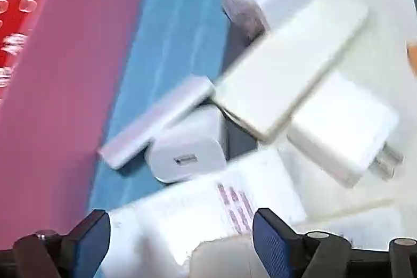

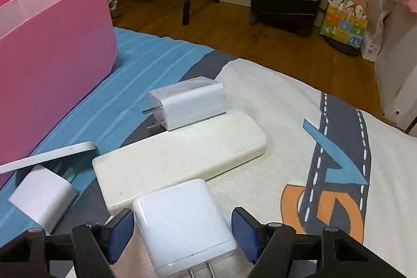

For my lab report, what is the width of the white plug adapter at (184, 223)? About 51 millimeters, judging by the image.
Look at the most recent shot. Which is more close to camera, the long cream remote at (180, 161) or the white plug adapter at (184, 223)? The white plug adapter, it seems.
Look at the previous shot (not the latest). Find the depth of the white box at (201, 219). Around 217 millimeters.
